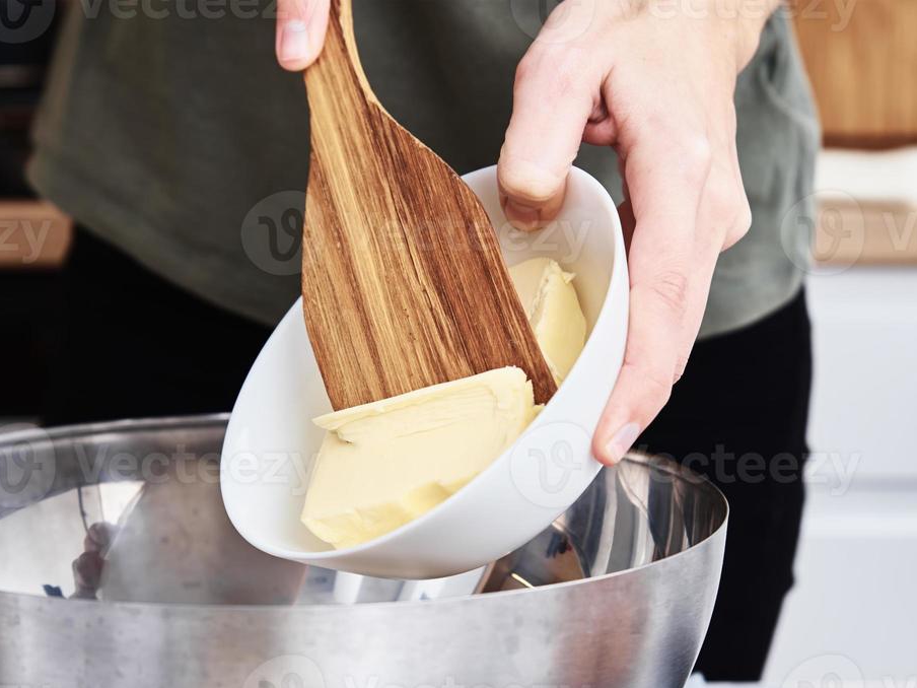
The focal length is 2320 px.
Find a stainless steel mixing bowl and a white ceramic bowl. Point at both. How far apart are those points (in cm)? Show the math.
Stainless steel mixing bowl: pixel (252, 679), depth ≈ 69.5 cm
White ceramic bowl: pixel (496, 489), depth ≈ 74.9 cm
Difference across the image ≈ 9.5 cm
Depth difference = 74.9 − 69.5 = 5.4 cm
Total distance = √(difference across the image² + depth difference²) = √(9.5² + 5.4²) = 10.9 cm
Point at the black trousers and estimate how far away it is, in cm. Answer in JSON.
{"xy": [697, 426], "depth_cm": 111.6}
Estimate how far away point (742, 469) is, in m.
1.123
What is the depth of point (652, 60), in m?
0.826
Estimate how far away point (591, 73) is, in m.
0.807
